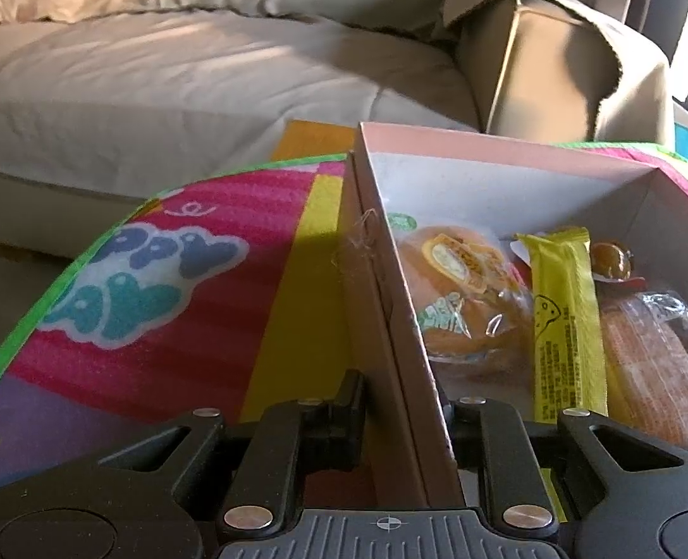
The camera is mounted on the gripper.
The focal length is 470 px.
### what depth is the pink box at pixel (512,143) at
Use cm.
About 22.2 centimeters

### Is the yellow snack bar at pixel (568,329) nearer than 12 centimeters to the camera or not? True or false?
False

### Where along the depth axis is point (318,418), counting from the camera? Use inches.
About 3.9 inches

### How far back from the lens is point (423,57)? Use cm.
About 87.6 centimeters

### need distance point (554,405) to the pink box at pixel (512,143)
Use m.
About 0.135 meters

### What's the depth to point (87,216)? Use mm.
About 773 millimeters

